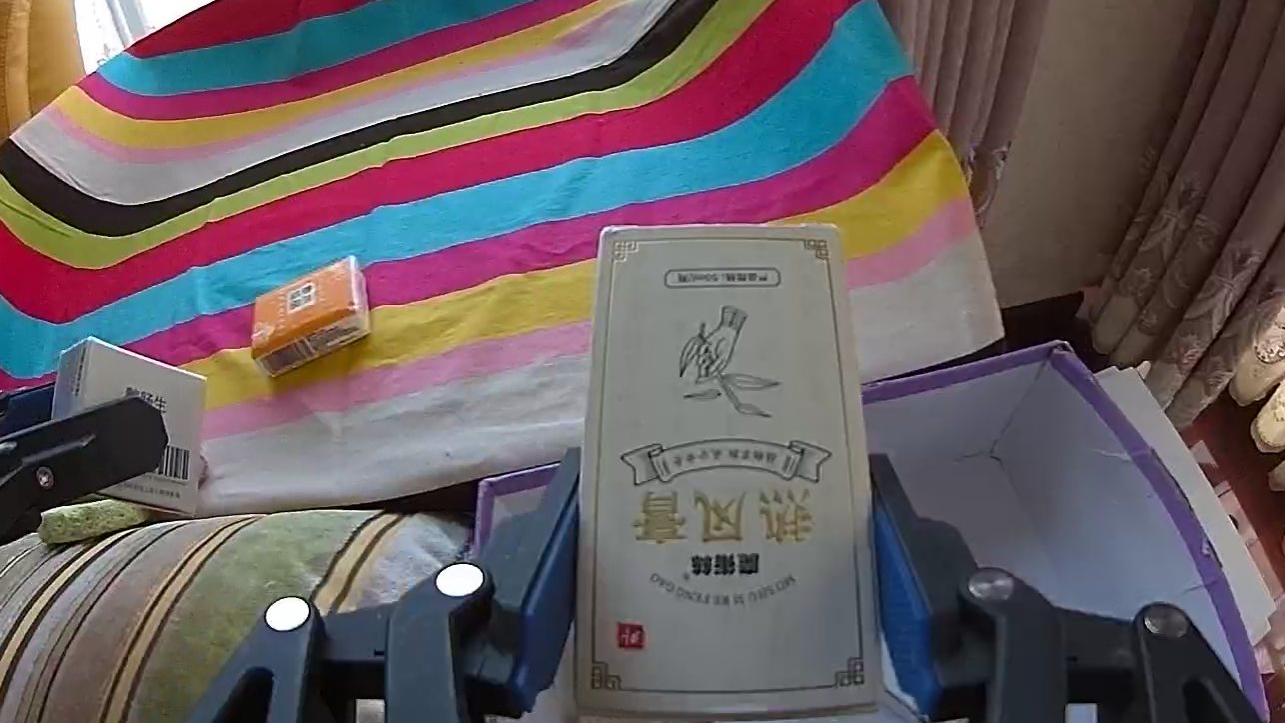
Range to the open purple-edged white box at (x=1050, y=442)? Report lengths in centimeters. ~31 cm.
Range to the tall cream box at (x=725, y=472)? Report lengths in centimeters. ~10 cm.
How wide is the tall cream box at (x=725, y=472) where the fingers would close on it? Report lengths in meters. ~0.05 m.
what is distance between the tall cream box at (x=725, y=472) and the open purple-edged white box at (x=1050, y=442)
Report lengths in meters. ~0.28 m.
